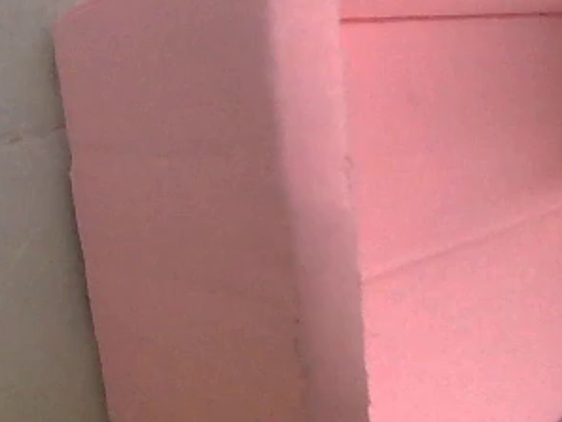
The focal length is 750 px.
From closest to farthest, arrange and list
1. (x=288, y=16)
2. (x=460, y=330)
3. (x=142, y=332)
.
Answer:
(x=288, y=16) < (x=142, y=332) < (x=460, y=330)

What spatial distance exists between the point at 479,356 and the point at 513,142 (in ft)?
0.14

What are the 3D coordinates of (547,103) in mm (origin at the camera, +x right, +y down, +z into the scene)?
(55, -22, 159)

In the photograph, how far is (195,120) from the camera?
62 millimetres

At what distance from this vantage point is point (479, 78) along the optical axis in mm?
140

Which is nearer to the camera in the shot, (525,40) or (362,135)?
(362,135)

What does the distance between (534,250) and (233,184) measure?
0.12 meters

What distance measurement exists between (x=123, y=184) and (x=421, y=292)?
75 mm

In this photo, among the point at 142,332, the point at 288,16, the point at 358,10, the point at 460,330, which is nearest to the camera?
the point at 288,16

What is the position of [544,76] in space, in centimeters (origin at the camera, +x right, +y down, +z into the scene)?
(5.4, -2.8, 15.6)

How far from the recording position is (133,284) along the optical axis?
7.5cm

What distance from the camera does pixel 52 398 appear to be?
0.287ft

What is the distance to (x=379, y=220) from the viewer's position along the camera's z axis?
124 millimetres

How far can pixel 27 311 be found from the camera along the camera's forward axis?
85 millimetres

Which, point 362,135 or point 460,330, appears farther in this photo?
point 460,330

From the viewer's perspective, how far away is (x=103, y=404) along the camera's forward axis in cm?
9.2

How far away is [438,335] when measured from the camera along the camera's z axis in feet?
0.46

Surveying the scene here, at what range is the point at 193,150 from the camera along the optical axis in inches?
2.48

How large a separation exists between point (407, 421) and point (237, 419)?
7.7cm

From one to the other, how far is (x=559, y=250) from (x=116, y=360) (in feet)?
0.39

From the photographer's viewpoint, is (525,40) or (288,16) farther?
(525,40)

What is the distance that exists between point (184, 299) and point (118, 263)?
0.01 m

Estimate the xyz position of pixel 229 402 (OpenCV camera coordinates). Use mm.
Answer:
(-5, 17, 66)
